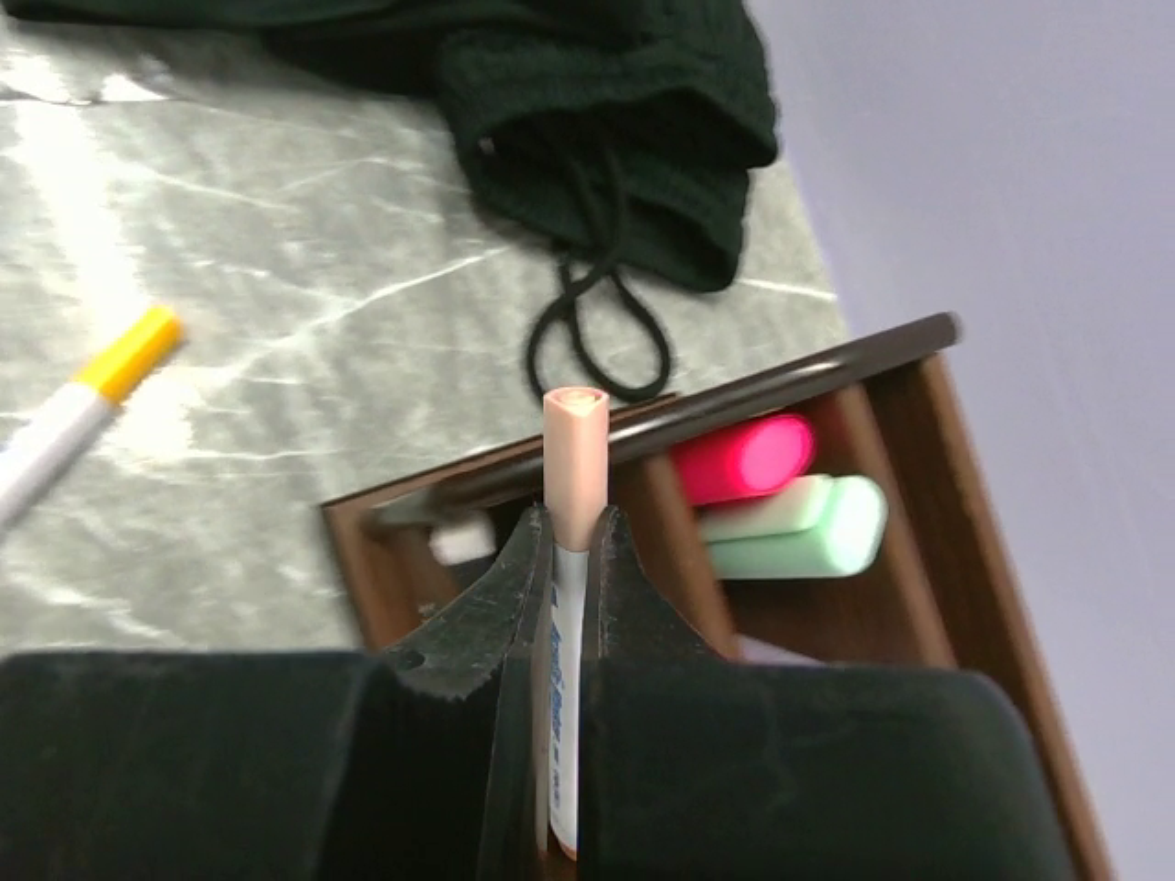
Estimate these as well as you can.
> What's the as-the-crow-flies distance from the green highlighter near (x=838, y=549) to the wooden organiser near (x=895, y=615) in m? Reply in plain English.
Around 0.029 m.
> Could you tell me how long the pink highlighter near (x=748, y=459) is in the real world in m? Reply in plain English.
I'd say 0.033 m.
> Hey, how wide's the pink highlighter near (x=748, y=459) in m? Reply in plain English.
Just about 0.016 m.
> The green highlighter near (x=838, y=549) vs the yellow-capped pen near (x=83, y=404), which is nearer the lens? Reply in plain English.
the green highlighter
